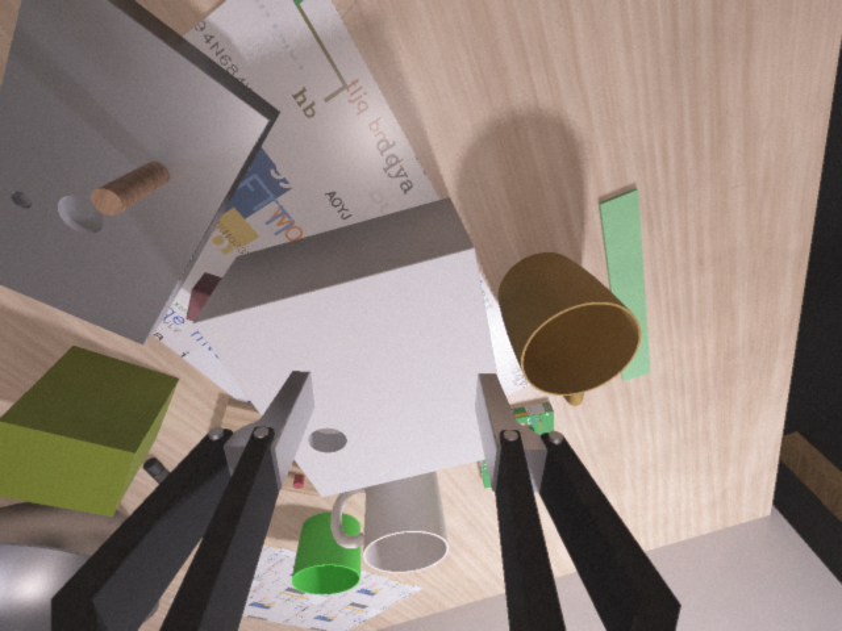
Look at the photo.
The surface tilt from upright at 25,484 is 90 deg.
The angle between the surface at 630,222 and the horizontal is 0 deg.
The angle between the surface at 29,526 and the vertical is 20 deg.
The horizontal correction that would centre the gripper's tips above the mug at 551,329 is 12.0 centimetres.
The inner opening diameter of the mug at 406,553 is 7.2 centimetres.
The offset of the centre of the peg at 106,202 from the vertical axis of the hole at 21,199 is 7.4 centimetres.
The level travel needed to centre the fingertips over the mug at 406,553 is 24.2 centimetres.
